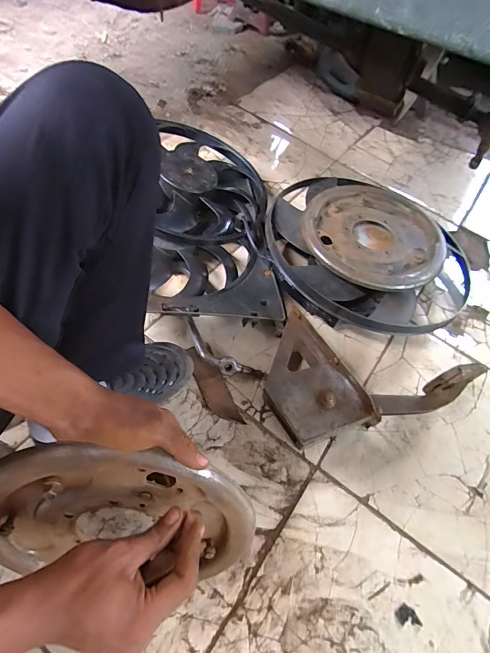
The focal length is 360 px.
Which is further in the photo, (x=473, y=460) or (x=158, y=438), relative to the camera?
(x=473, y=460)

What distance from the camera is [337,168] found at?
1.01 metres

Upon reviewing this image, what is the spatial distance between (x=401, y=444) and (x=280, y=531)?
0.26 meters

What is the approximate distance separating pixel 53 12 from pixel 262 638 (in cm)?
177.6

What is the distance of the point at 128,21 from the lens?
1241 mm

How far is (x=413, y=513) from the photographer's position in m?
0.58

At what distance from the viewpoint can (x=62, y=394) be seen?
0.30 metres

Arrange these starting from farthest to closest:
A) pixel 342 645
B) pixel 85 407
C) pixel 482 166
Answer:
pixel 482 166, pixel 342 645, pixel 85 407

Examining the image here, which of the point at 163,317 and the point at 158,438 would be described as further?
the point at 163,317

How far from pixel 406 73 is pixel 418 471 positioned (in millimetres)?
590

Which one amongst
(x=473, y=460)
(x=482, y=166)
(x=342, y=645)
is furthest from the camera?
(x=482, y=166)

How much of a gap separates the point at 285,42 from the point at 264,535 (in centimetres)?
145.9

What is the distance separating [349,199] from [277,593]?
72.9 centimetres

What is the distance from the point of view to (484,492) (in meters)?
0.60

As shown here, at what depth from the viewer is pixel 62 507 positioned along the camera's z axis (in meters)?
0.39

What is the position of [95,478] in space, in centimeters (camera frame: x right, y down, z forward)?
(-14.2, 14.5, 34.9)

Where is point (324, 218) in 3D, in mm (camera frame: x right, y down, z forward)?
(168, -228, 764)

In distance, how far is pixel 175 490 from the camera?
376mm

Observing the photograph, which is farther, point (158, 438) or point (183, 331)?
point (183, 331)

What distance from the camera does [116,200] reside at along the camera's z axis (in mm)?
336

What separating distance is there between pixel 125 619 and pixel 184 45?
1.49 meters

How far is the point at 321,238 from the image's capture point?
73.6 cm

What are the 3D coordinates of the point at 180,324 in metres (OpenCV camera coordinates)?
(-0.125, -0.005, 0.713)
